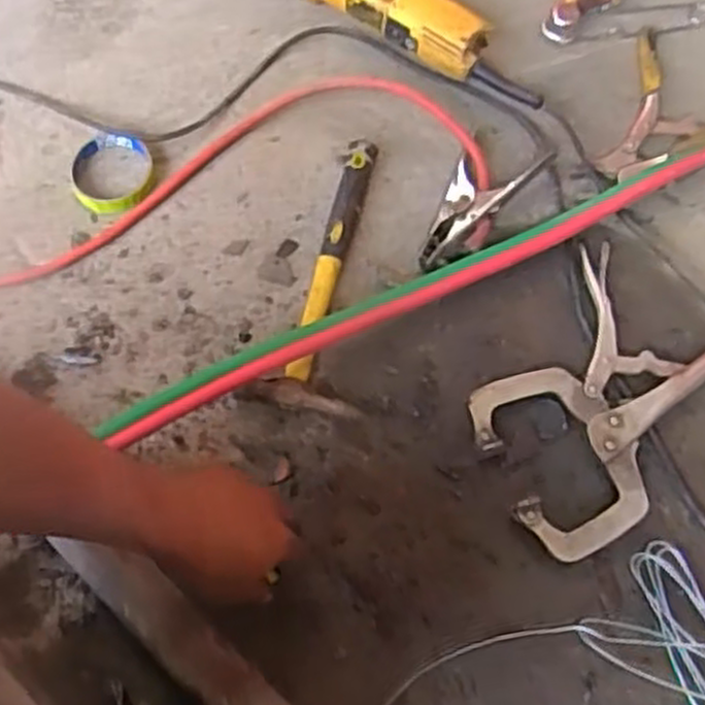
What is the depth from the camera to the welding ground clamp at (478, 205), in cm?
78.1
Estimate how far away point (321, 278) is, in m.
0.751
